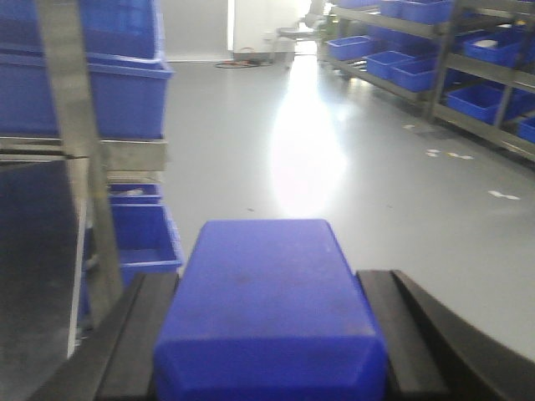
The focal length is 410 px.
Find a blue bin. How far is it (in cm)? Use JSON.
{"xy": [270, 321], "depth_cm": 7.9}
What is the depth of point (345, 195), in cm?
255.5
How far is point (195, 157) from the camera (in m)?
2.904
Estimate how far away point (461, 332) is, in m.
0.081
